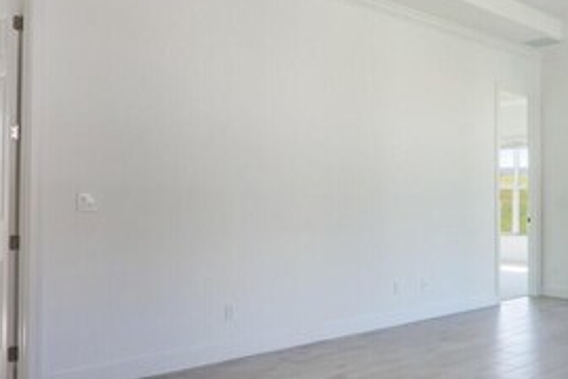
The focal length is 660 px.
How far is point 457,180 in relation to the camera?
262 inches

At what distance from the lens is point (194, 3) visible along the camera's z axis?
16.0 ft

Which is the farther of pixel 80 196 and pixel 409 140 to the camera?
pixel 409 140

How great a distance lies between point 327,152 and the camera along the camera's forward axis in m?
5.64

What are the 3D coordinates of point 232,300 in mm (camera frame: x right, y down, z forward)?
(-350, 819, 5014)

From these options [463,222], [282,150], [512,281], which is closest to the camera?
[282,150]

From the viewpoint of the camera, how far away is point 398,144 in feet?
20.3

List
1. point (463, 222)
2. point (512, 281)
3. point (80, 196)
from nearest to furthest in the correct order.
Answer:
point (80, 196)
point (463, 222)
point (512, 281)

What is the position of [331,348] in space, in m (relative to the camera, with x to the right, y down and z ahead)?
(0.40, 1.27, 5.25)

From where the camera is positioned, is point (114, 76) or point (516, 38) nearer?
point (114, 76)

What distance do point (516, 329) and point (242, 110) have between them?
123 inches

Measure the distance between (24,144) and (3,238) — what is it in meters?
0.64

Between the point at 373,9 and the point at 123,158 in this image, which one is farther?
the point at 373,9

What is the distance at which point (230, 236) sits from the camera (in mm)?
5019

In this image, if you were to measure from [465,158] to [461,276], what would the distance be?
4.08 ft

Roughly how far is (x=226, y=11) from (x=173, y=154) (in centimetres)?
117

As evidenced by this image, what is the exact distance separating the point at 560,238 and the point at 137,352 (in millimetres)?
5212

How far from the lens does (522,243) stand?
11.5 metres

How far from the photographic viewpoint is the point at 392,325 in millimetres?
6015

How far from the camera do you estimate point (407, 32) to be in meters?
6.29

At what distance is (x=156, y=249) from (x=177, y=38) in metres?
1.47

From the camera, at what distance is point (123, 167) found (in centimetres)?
453

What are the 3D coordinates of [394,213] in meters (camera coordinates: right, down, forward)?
(1.06, 0.23, 6.12)
